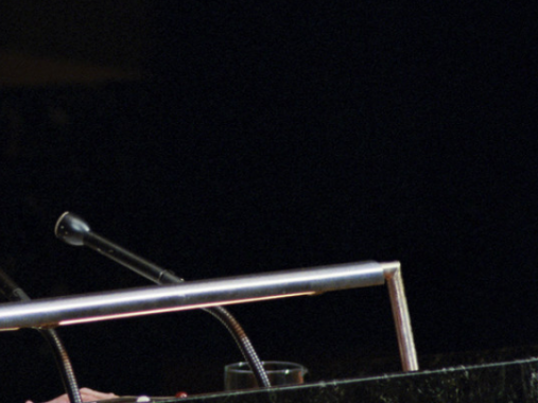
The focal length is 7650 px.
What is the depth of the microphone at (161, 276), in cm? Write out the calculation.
Opposite edges: (56, 222), (273, 381)
Actual size parallel to the image plane: about 27.5 cm
Size in the image = sqrt((273 - 56)^2 + (381 - 222)^2) = 269 px
Depth = focal length * actual size / size in the image = 7650 * 27.5 / 269 = 782.1 cm
